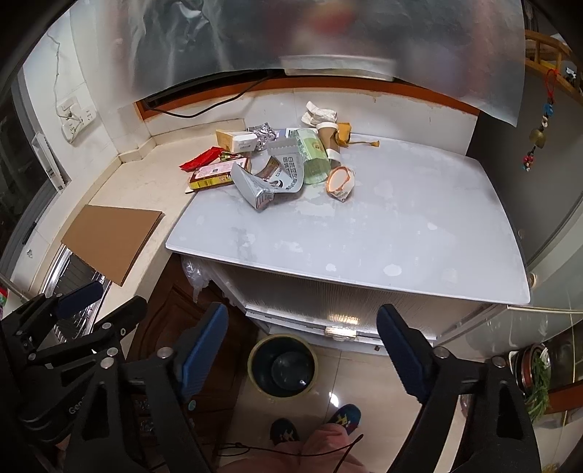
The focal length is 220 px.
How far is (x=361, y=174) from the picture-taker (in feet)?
1.44

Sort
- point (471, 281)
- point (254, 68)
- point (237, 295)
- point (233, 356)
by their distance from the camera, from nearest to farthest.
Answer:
1. point (471, 281)
2. point (254, 68)
3. point (237, 295)
4. point (233, 356)

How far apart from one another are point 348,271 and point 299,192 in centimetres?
18.6

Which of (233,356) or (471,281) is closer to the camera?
(471,281)

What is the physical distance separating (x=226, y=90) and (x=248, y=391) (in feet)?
3.74

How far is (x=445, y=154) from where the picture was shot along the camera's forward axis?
0.47 m

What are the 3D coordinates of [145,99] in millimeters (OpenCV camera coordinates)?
(-564, -539, 523)

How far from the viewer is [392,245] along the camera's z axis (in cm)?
33.7

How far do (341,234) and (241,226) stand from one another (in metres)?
0.17

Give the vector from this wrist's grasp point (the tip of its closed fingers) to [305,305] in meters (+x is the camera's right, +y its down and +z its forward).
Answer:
(0.009, 0.102, 0.405)

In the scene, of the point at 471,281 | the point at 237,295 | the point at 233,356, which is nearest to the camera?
the point at 471,281

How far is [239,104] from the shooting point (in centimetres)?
53.3

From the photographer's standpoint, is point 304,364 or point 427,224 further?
point 304,364

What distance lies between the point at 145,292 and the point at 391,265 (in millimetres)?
443

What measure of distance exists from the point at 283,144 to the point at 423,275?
332 millimetres

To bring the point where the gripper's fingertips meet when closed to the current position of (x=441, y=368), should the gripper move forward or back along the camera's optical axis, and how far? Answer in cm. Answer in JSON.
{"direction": "back", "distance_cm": 6.8}

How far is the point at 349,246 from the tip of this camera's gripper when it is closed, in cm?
23.1

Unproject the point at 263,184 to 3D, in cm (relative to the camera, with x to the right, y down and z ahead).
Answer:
(-6.8, -11.3, 38.2)

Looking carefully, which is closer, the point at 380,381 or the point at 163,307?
the point at 163,307

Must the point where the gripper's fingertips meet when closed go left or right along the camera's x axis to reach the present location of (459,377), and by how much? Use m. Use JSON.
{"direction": "right", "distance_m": 0.055}

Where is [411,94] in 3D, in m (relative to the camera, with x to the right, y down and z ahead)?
(0.270, -0.377, 0.402)

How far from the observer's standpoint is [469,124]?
1.328ft

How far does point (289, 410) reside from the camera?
2.537 feet

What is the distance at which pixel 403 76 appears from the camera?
1.161ft

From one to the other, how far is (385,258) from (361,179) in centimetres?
18.5

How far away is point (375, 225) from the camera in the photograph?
1.185 ft

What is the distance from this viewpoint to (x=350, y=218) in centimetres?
37.4
